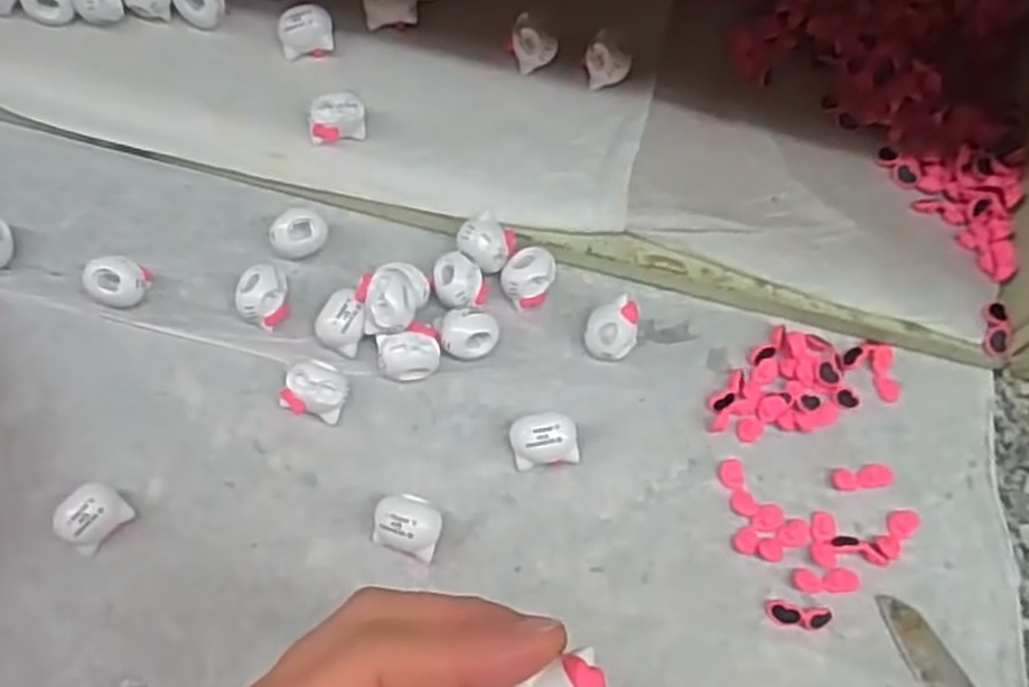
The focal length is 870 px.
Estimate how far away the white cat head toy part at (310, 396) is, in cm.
35.8
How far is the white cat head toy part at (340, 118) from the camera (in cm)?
39.6
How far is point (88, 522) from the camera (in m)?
0.324
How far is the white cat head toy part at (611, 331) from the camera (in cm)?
37.5
